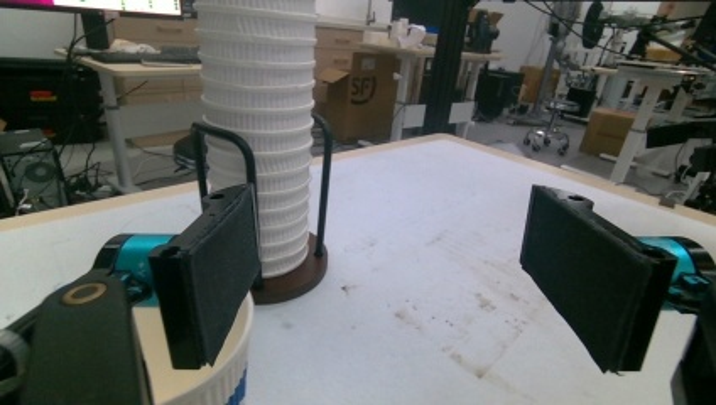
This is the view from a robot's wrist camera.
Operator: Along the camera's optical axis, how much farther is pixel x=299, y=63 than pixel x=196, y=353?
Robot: From the camera, pixel x=299, y=63 is more distant than pixel x=196, y=353 by 16.6 cm.
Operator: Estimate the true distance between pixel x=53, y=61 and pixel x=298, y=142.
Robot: The vector from pixel x=53, y=61 to pixel x=298, y=142 has a length of 270.2 cm.
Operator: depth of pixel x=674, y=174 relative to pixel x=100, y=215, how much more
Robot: Pixel x=674, y=174 is farther from the camera than pixel x=100, y=215 by 239.6 cm.
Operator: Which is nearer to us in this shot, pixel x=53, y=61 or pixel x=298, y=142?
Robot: Looking at pixel x=53, y=61 and pixel x=298, y=142, the camera sits closer to pixel x=298, y=142.
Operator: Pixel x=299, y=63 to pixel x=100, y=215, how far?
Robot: The segment joining pixel x=299, y=63 and pixel x=100, y=215 has a length of 28.7 cm.
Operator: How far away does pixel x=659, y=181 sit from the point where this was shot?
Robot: By my estimate, pixel x=659, y=181 is 270.7 cm from the camera.
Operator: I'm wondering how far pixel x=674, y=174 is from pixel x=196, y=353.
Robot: A string stretched from pixel x=196, y=353 to pixel x=674, y=174 would measure 364.9 cm.
